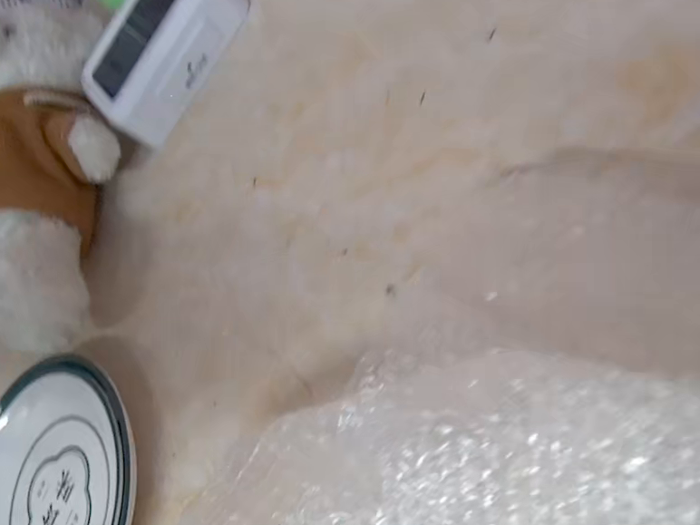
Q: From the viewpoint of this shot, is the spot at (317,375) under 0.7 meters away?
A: Yep
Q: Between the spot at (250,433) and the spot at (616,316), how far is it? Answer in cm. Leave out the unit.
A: 21.0
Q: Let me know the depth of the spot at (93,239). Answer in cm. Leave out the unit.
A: 52.7
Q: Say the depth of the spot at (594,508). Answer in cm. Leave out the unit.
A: 24.7
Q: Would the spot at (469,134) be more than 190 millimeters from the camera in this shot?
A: Yep
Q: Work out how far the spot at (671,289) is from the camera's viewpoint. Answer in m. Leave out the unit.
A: 0.269
